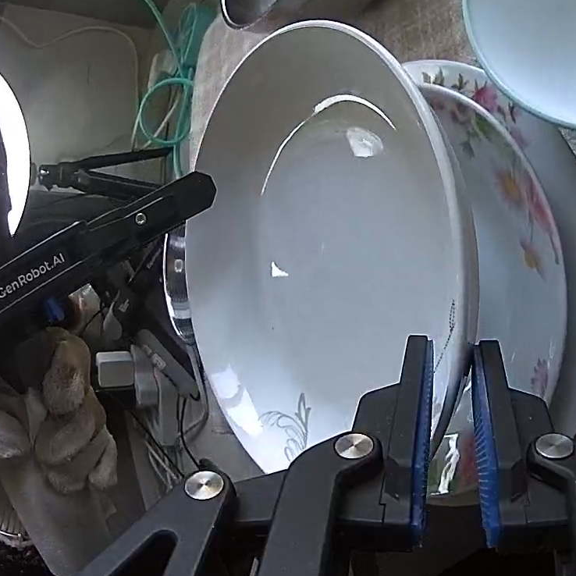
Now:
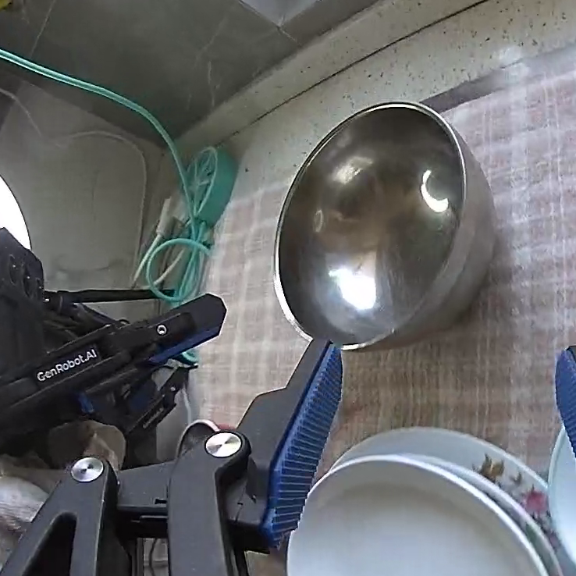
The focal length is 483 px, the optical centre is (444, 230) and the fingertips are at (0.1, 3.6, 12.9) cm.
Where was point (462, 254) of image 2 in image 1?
out of view
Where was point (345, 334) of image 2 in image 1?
[282, 19]
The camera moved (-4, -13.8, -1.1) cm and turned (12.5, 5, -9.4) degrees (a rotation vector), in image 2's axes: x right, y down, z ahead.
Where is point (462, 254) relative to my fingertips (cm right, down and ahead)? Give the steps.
In image 1: out of view, so can't triangulate
Estimated depth ≈ 22.7 cm
Right of the camera = (x - centre x) * depth / focal length = (462 - 444) * 22.7 / 483 = 0.8 cm
Down from the camera = (y - centre y) * depth / focal length = (254 - 230) * 22.7 / 483 = 1.1 cm
From the fingertips = (right, down, depth) - fingertips = (0.8, 1.1, 22.7) - (0.1, 3.6, 12.9) = (0.7, -2.5, 9.8) cm
If I closed now, would that point be between the fingertips? no
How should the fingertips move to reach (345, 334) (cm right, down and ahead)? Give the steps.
In image 1: (282, 19)
Lens distortion: too large to triangulate
Estimated depth ≈ 26.6 cm
Right of the camera ≈ -5.6 cm
Down from the camera ≈ 5.9 cm
From the fingertips = (right, down, depth) - fingertips = (-5.6, 5.9, 26.6) - (0.1, 3.6, 12.9) = (-5.7, 2.3, 13.7) cm
If I closed now, would that point be between the fingertips? no
